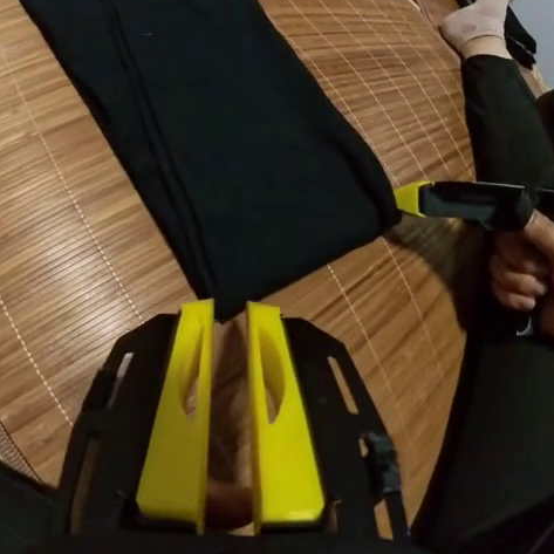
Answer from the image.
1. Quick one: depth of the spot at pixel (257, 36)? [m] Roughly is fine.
about 0.26 m
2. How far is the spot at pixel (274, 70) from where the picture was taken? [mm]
about 261 mm
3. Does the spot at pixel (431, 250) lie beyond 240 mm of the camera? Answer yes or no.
yes
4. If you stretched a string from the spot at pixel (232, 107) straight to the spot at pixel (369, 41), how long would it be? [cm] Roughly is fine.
about 28 cm
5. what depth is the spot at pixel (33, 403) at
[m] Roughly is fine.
about 0.14 m
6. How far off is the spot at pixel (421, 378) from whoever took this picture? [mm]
about 286 mm
